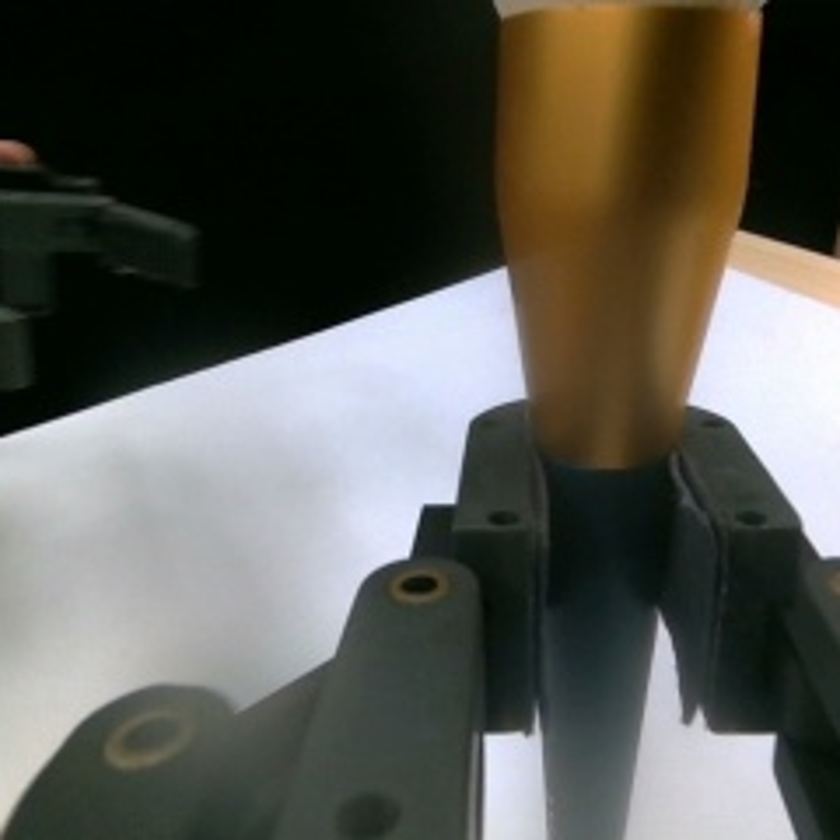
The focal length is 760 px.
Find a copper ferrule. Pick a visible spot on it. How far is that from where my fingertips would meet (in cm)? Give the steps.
Where the fingertips would meet: pixel (587, 462), depth ≈ 11.2 cm
Copper ferrule: pixel (624, 78), depth ≈ 6.5 cm
Ahead = object depth - fingertip depth = 6.5 - 11.2 = -4.7 cm
Right of the fingertips ≈ -0.1 cm
Down from the fingertips ≈ -3.5 cm
Total distance = √(ahead² + right² + down²) = √((-4.7)² + (-0.1)² + (-3.5)²) = 5.9 cm
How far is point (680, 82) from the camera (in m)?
0.065
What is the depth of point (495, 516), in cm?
7.7
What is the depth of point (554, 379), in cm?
8.3
